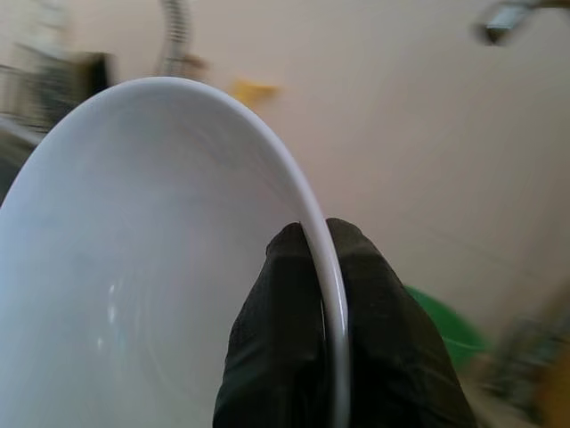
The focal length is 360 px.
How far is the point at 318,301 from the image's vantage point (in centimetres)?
6.1

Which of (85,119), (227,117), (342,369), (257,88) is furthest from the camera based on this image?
(257,88)

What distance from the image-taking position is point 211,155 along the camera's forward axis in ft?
0.368

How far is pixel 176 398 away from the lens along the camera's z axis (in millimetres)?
126

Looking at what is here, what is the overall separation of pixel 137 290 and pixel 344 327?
0.341ft

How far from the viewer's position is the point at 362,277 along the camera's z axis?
0.065 meters

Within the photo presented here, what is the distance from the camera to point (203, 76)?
0.438 metres

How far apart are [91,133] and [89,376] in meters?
0.088

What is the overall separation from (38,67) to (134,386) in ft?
1.655

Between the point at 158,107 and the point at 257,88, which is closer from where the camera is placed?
the point at 158,107

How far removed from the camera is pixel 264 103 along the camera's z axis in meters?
0.452

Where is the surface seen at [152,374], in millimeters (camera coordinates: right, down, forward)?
(-49, 60, 132)

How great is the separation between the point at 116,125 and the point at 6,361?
9.7 centimetres

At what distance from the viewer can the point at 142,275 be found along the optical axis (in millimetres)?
139

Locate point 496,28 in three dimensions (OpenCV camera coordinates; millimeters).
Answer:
(149, -128, 252)

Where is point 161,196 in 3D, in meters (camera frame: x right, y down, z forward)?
(-0.045, -0.005, 0.131)

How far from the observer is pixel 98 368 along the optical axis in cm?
13.3

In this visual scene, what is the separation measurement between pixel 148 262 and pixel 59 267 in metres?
0.033

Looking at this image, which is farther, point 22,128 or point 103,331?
point 22,128

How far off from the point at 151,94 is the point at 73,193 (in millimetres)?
56

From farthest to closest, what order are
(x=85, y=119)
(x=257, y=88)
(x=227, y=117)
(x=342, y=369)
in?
(x=257, y=88) > (x=85, y=119) > (x=227, y=117) > (x=342, y=369)

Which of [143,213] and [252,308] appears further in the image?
[143,213]

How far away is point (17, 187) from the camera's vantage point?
0.130 meters
